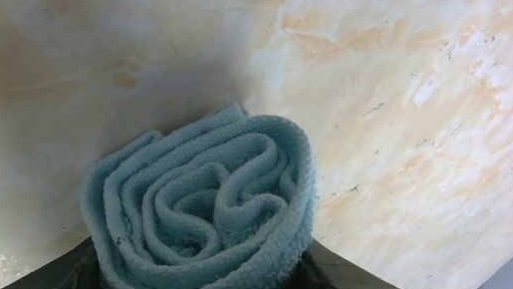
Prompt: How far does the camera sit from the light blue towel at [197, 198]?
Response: Around 4.7 inches

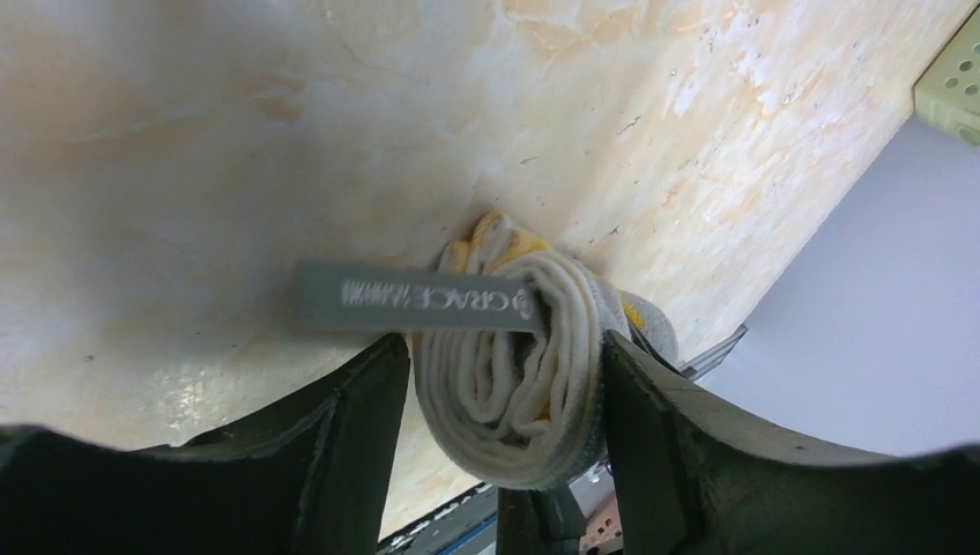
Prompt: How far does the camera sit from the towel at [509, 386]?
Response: Around 5.2 inches

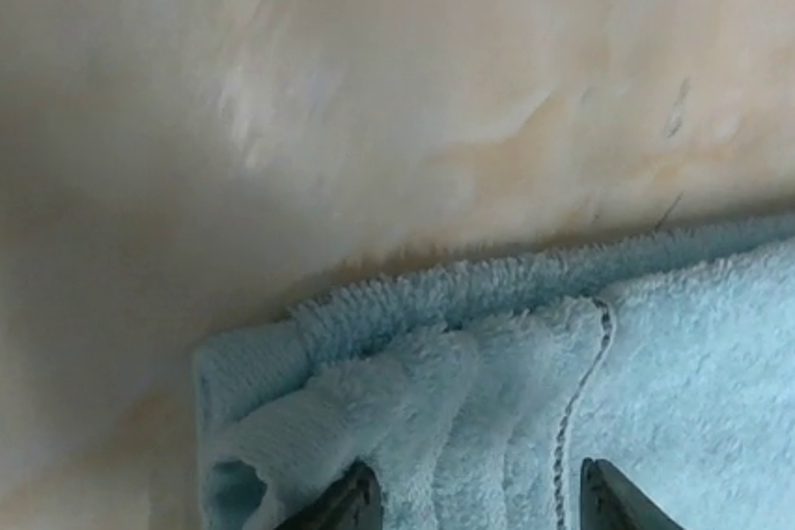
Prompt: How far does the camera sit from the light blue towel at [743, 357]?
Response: Around 7.4 inches

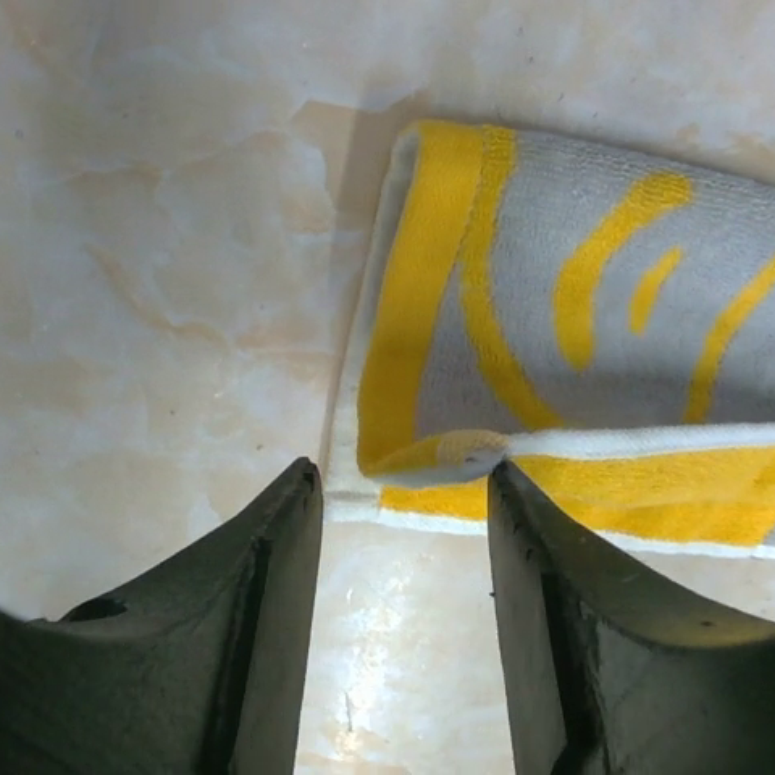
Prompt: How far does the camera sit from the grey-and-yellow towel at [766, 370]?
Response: Around 8.3 inches

